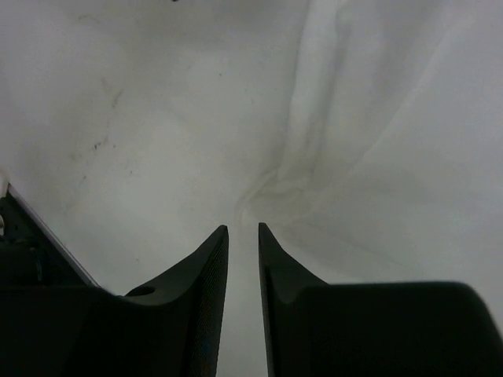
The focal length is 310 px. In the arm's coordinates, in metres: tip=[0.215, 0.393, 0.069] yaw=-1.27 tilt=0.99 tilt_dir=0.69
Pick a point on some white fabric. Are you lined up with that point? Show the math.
White fabric: at (339, 122)
Spot straight below the gripper: (284, 222)
Error right in the image: about 0.036 m
Error up in the image: about 0.056 m
Image right, in the arm's axes = (cos(yaw), sin(yaw)) = (cos(-1.27), sin(-1.27)) = (0.296, -0.955)
Image up, in the arm's axes = (-sin(yaw), cos(yaw)) = (0.955, 0.296)
Move = error right * image right + error up * image up = 0.036 * (0.296, -0.955) + 0.056 * (0.955, 0.296) = (0.064, -0.018) m
Goal = tip + move = (0.215, 0.393) + (0.064, -0.018) = (0.279, 0.375) m
Length of the move = sqrt(0.064^2 + (-0.018)^2) = 0.066 m
Lined up (within 0.02 m)? 0.066 >= 0.02, so no
